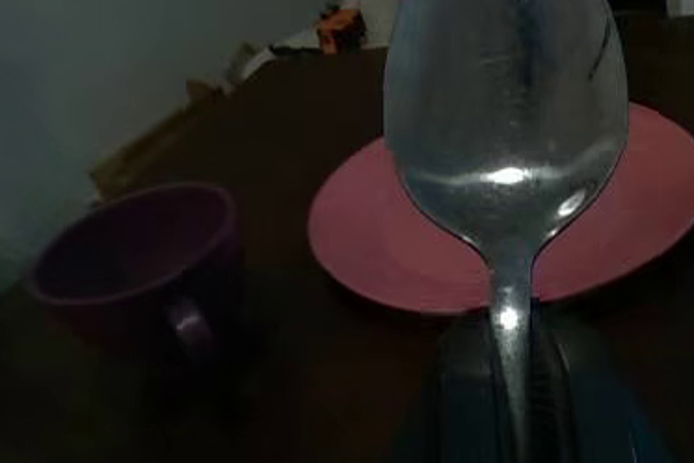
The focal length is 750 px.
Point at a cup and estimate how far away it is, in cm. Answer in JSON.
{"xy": [166, 285], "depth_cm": 29.2}
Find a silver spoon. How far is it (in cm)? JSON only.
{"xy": [505, 82], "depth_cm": 13.0}
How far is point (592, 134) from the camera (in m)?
0.13
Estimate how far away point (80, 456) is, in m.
0.32
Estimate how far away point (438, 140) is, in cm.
13.4
